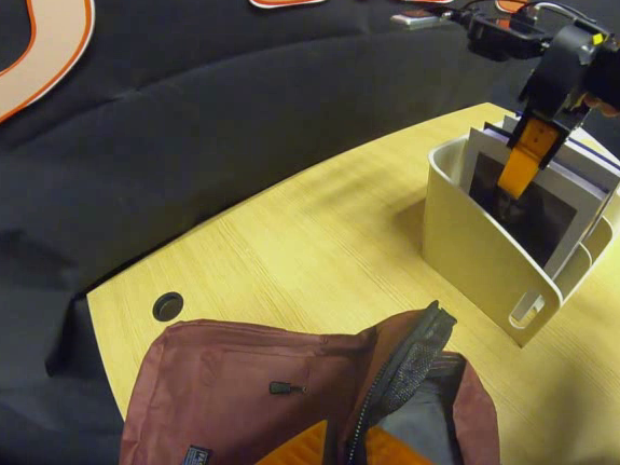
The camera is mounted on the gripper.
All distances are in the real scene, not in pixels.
What is the Euclidean distance between the spot at (x=362, y=262) and the spot at (x=272, y=32)? -> approx. 37.1 cm
The spot at (x=362, y=262) closer than 27 cm to the lens? True or false? -> false
Let me check the distance from the spot at (x=129, y=359) to the spot at (x=518, y=107). -> approx. 104.2 cm
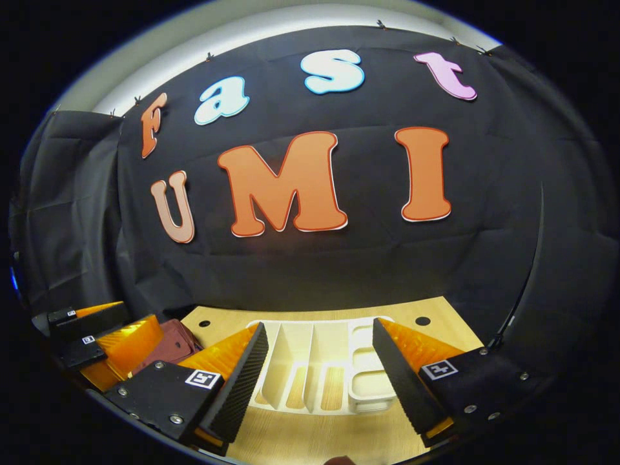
What is the Euclidean distance between the spot at (x=361, y=364) and the spot at (x=200, y=246)? -> approx. 66.2 cm
The spot at (x=187, y=340) closer than 100 cm to the lens? True or false? -> true
Let me check the distance from the spot at (x=338, y=327) to the spot at (x=153, y=232). -> approx. 85.9 cm
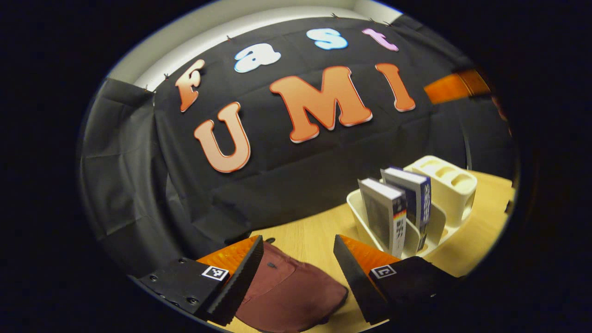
What is the Euclidean distance between the spot at (x=268, y=253) and the spot at (x=204, y=188)? -> approx. 31.8 cm
The spot at (x=197, y=172) closer than 80 cm to the lens? True or false? -> true
Let me check the distance from the spot at (x=255, y=152) to the spot at (x=285, y=184). -> approx. 14.0 cm
